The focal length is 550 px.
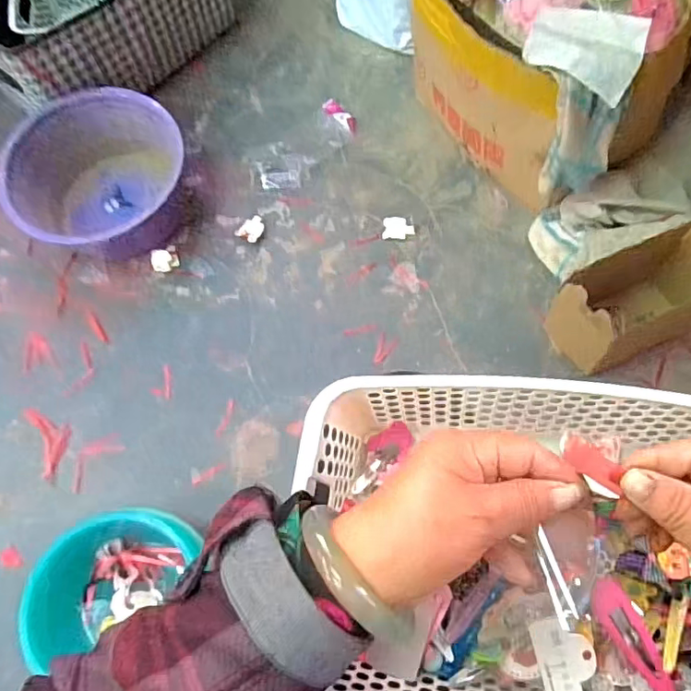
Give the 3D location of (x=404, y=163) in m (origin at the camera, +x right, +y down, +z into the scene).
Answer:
(0.121, -0.319, 1.048)

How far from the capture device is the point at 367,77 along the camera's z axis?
3.768 feet

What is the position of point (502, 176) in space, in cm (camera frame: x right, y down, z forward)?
(27.8, -27.9, 95.5)

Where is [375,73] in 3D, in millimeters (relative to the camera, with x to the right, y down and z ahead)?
(74, -511, 1149)

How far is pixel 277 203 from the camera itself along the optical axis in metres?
1.05

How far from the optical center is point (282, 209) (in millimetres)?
1039

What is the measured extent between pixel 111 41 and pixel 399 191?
0.53 metres

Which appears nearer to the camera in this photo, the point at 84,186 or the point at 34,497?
the point at 34,497

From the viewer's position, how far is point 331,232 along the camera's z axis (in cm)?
100.6

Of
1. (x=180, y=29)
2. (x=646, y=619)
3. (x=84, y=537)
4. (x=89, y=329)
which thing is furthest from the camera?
(x=180, y=29)

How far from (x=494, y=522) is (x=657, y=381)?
2.424 feet

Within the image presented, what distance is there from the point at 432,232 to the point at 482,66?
10.28 inches

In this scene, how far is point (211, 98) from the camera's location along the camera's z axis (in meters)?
1.17

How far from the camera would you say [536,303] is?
2.946ft

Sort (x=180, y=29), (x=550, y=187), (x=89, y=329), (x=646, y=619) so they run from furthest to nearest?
(x=180, y=29) → (x=89, y=329) → (x=550, y=187) → (x=646, y=619)

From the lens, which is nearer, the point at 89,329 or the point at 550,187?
the point at 550,187

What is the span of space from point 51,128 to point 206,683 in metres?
1.06

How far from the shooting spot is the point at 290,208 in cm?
104.1

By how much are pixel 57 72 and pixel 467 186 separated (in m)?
0.69

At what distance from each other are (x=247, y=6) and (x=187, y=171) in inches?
16.23

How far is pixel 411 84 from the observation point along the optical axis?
1110 millimetres

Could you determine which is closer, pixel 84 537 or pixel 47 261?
pixel 84 537

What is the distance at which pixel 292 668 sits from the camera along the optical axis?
219 millimetres
